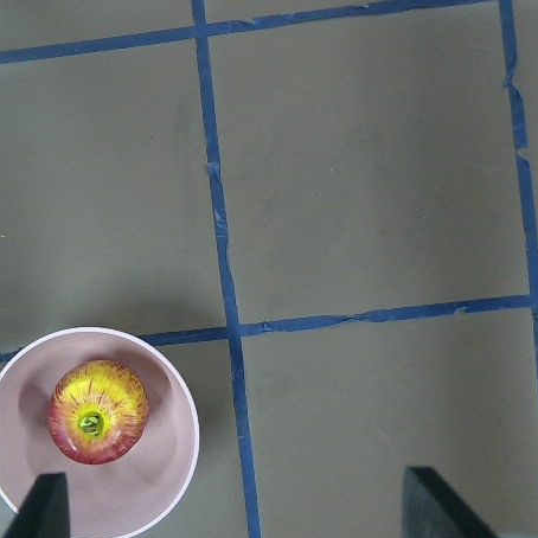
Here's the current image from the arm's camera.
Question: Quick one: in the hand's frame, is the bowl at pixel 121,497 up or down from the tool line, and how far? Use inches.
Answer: Down 5.0 in

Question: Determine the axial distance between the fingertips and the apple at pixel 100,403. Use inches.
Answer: 8.4 in

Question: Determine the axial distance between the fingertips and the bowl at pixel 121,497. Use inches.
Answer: 9.8 in

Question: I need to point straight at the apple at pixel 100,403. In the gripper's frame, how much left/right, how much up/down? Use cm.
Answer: Left 7.5 cm, then down 4.3 cm

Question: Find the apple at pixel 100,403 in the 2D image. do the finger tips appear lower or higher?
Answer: Lower

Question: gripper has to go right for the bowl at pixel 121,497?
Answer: No

